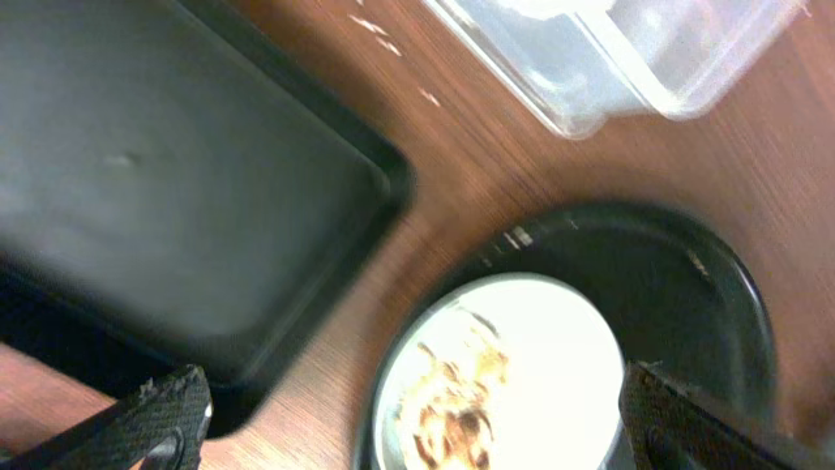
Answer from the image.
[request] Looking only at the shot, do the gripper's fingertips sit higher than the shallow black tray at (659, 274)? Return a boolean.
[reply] false
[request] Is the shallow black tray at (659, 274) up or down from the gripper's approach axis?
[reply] down
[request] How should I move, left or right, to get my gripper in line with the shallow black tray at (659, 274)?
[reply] right
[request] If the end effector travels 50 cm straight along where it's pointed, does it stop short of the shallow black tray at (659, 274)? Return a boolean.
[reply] false
